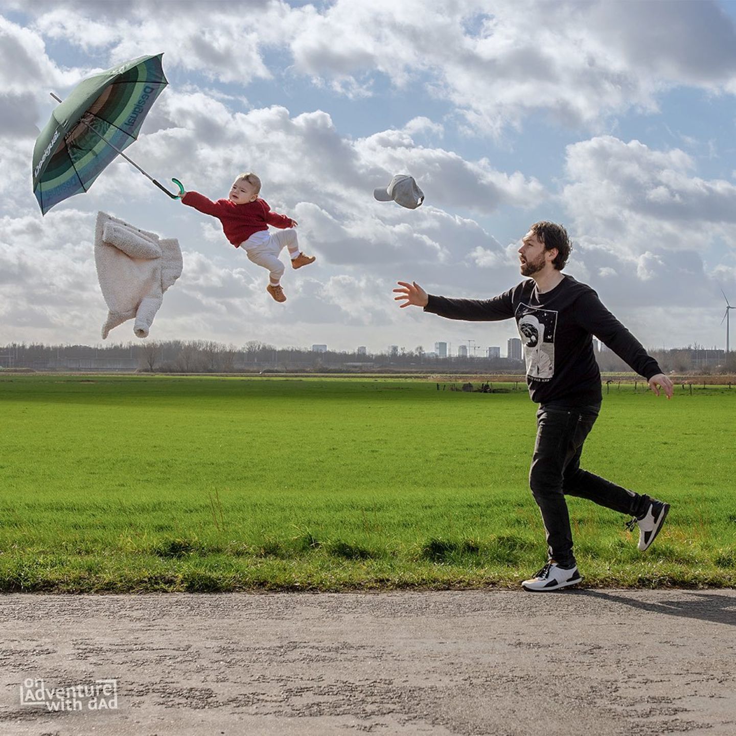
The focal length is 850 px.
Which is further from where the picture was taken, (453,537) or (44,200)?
(453,537)

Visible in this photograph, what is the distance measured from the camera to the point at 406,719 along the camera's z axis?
4508 millimetres

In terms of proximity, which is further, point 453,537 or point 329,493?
point 329,493

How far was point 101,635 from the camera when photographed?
19.9 ft

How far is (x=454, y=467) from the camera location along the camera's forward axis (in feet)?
93.6

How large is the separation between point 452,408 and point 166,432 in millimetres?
29117

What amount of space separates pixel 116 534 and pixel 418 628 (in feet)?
19.9

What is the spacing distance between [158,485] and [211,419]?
30475 millimetres

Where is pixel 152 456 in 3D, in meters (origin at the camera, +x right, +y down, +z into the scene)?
(-8.14, 3.32, 32.12)

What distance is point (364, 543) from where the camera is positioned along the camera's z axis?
974 centimetres

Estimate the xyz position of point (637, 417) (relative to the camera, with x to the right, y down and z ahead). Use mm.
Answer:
(17683, 3235, 55875)

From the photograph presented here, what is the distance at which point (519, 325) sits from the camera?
754cm

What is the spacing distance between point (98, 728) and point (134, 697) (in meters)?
0.41

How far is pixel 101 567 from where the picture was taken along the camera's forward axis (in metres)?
8.23

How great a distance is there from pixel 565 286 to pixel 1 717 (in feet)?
17.4

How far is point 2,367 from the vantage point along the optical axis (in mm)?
14180

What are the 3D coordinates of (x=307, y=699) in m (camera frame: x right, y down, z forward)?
(-0.34, 1.87, 4.81)

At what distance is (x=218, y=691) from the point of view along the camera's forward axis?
495cm

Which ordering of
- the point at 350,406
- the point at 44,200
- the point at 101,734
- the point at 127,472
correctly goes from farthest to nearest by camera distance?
the point at 350,406
the point at 127,472
the point at 44,200
the point at 101,734

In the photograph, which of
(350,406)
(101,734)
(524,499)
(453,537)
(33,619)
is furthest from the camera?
(350,406)

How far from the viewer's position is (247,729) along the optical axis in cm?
441

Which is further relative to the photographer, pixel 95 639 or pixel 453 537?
pixel 453 537

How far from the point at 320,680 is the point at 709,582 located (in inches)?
171
